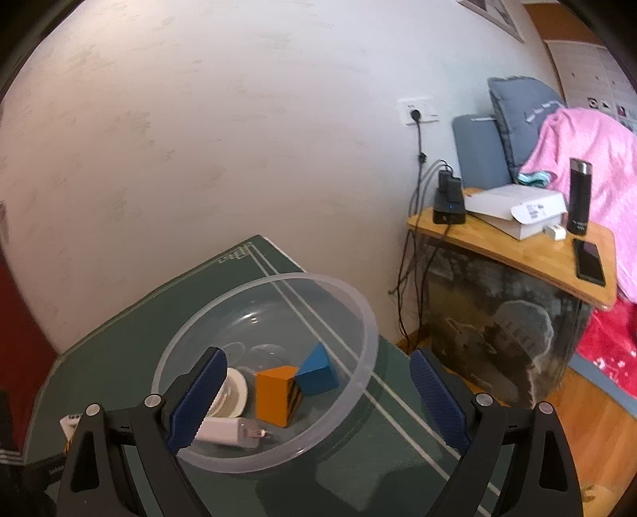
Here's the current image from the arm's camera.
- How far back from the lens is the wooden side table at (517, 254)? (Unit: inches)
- 15.2 in
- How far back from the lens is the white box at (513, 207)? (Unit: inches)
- 14.8 in
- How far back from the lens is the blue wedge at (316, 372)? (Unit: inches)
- 6.6 in
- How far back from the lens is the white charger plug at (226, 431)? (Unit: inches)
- 5.4 in
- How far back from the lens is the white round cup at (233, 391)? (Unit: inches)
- 7.2 in
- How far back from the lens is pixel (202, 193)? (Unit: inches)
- 19.5 in
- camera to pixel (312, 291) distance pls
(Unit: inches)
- 10.8 in
